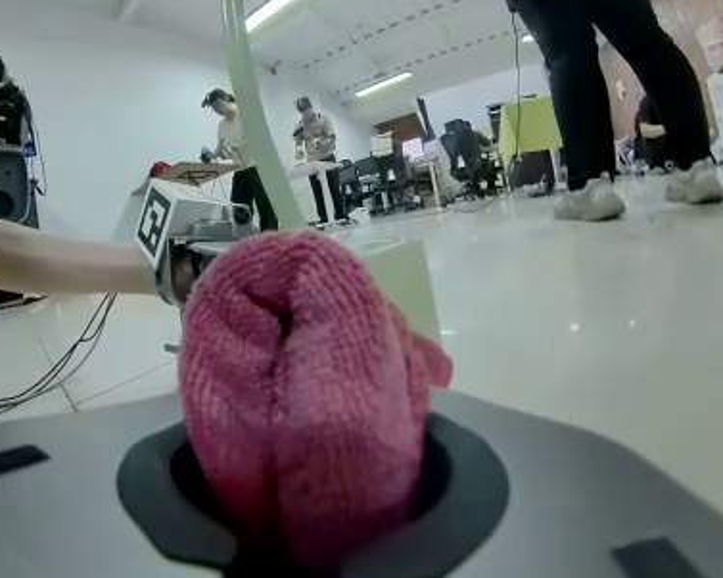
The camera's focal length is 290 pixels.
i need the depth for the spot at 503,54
Its depth is about 426.2 cm.
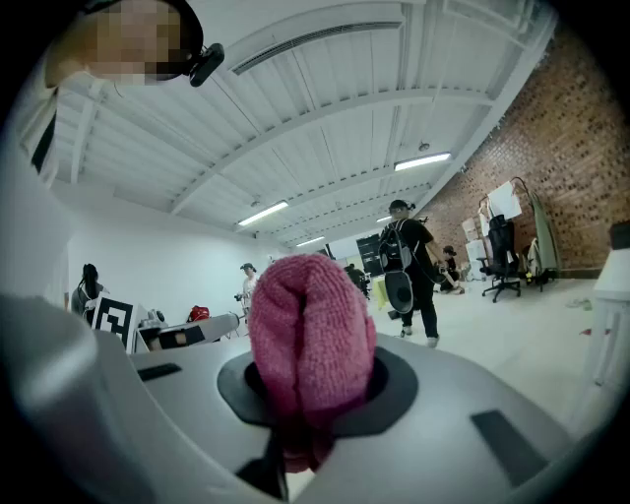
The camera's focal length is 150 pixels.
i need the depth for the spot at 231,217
Its depth is about 327.1 cm.
